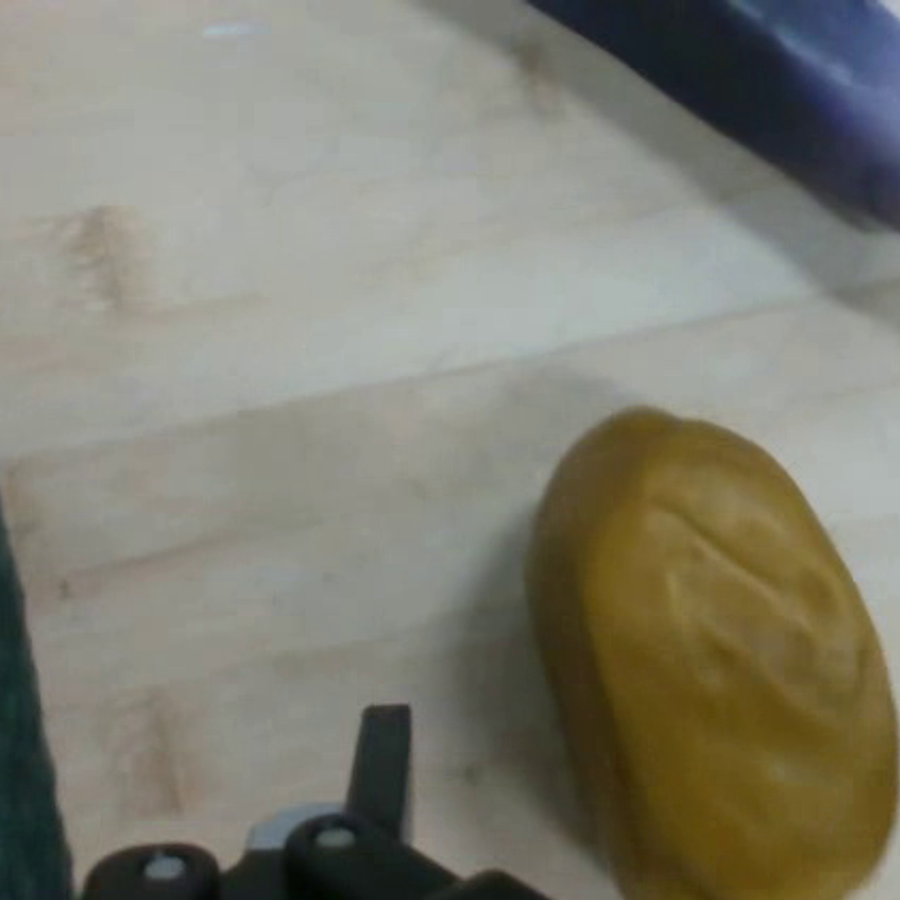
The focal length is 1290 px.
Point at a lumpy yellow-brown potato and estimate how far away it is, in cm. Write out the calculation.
Position in the image: (721, 665)
Endpoints: (560, 722), (874, 631)
Size in the image = √((874 − 560)² + (722 − 631)²) = 327 px
Actual size ≈ 5.6 cm
Distance from the camera = focal length × actual size ÷ size in the image = 1290 × 5.6 ÷ 327 = 22.1 cm
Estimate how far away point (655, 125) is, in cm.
29.4
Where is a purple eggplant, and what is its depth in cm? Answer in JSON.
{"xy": [817, 97], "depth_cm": 26.6}
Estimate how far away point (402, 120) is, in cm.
28.7
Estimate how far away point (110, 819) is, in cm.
24.6
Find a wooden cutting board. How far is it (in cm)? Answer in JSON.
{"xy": [285, 364], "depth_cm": 27.1}
